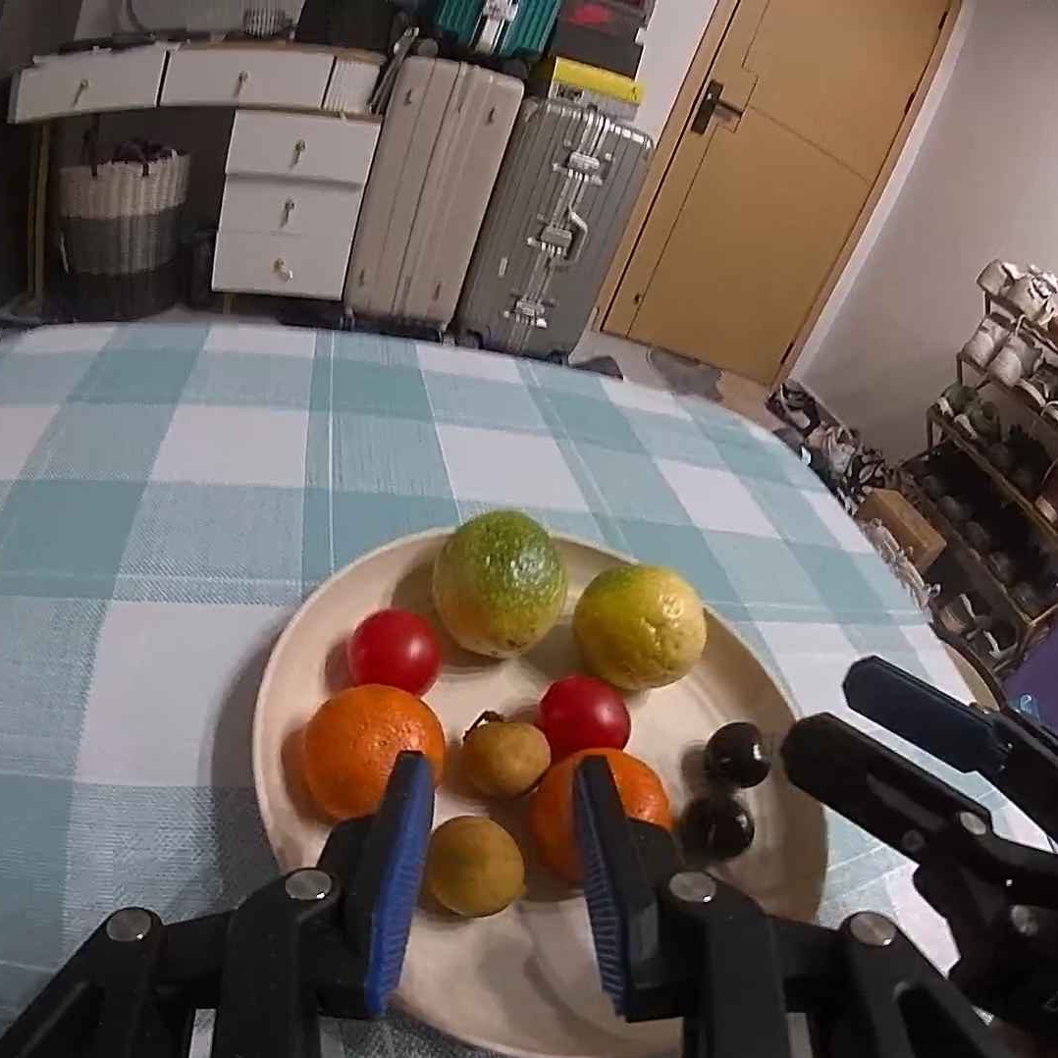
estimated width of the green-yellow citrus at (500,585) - 4.8 cm
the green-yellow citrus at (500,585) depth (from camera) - 19.7 cm
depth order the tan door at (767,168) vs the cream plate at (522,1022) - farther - the tan door
